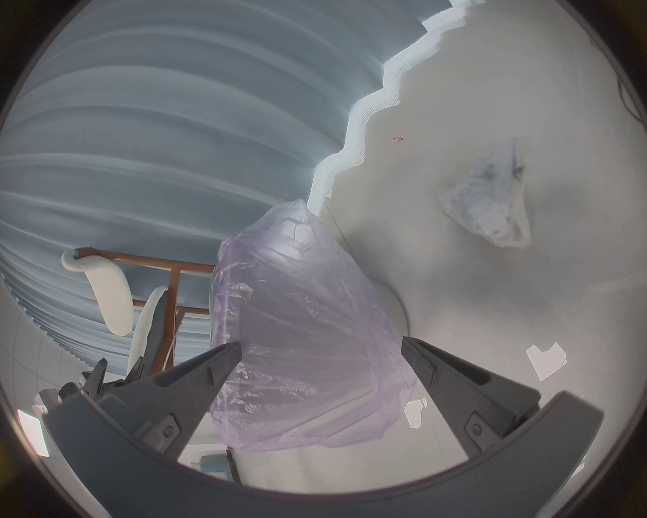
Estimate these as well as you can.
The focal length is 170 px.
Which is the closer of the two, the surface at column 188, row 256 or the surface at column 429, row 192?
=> the surface at column 429, row 192
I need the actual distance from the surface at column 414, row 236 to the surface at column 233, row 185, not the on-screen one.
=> 0.461 meters
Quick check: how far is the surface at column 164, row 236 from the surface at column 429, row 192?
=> 0.705 meters
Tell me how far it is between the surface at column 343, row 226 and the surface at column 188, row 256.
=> 0.570 meters
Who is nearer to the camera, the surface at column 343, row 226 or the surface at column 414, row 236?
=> the surface at column 414, row 236
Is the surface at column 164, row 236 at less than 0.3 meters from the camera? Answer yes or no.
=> no
